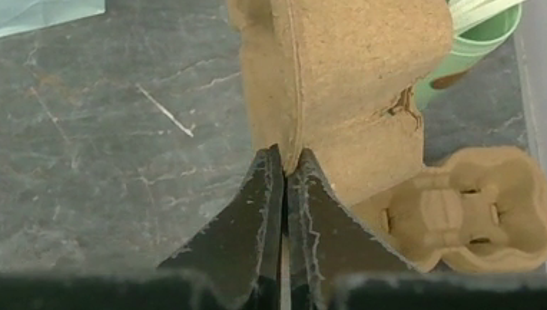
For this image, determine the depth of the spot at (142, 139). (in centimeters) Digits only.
54.4
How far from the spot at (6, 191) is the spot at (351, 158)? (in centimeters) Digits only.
41.9
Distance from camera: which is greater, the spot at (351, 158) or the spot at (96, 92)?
spot at (96, 92)
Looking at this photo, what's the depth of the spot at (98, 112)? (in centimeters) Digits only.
54.2
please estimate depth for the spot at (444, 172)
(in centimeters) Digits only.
52.2
